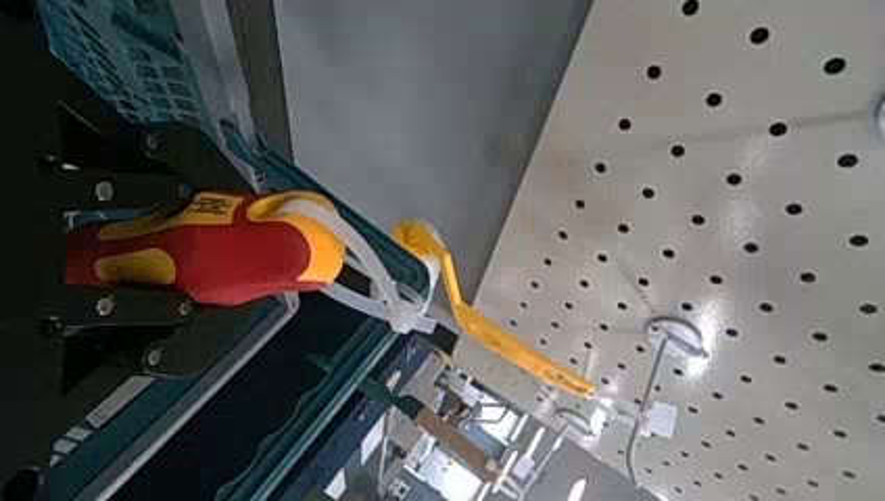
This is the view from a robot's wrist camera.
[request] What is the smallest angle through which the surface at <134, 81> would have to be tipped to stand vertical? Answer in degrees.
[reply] 86°
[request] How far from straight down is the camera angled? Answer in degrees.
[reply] 55°
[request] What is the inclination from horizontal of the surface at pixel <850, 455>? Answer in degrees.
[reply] 2°
